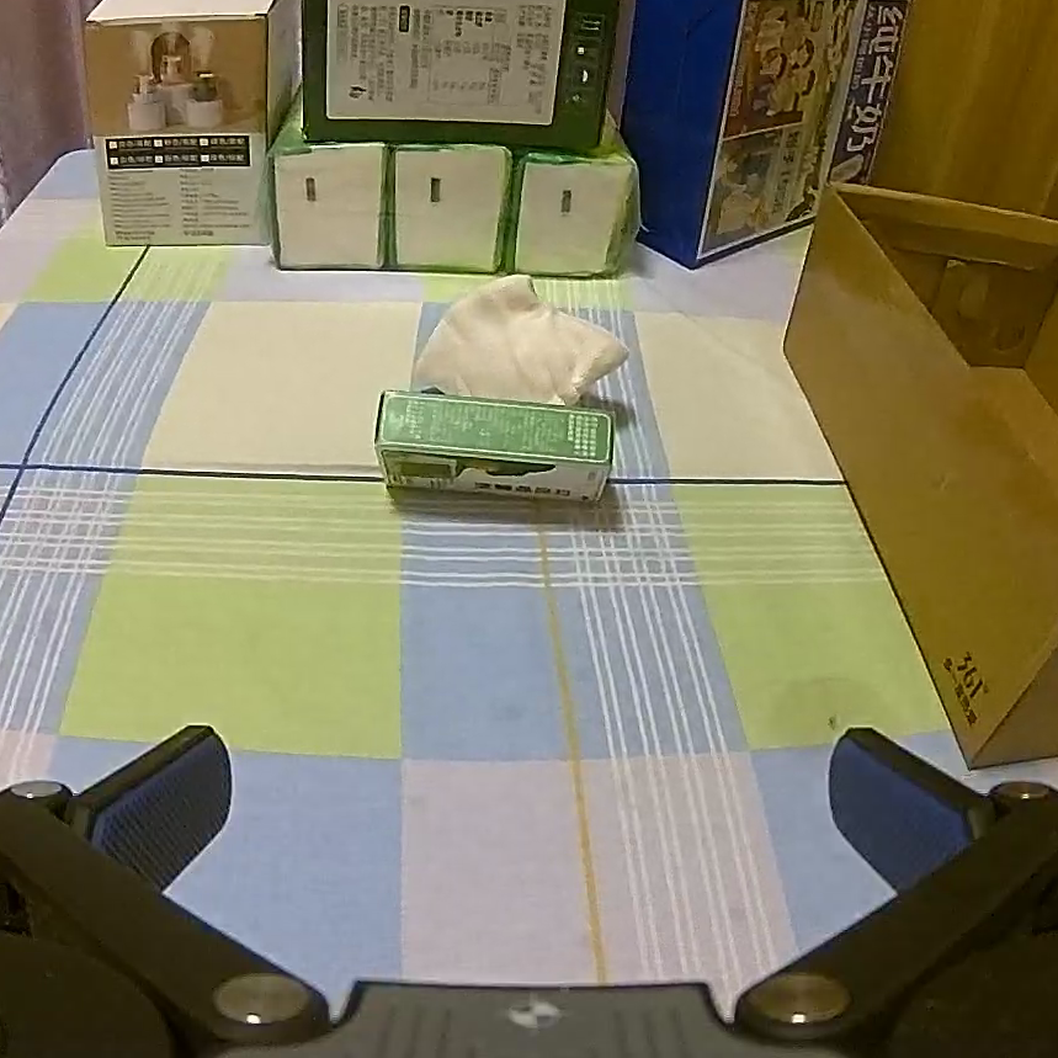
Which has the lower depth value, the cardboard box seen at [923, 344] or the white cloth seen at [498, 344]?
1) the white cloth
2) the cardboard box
2
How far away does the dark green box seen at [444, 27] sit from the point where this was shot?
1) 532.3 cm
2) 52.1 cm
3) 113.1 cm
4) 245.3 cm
2
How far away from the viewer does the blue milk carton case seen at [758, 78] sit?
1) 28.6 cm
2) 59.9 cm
2
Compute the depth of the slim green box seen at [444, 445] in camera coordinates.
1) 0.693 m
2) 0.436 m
2
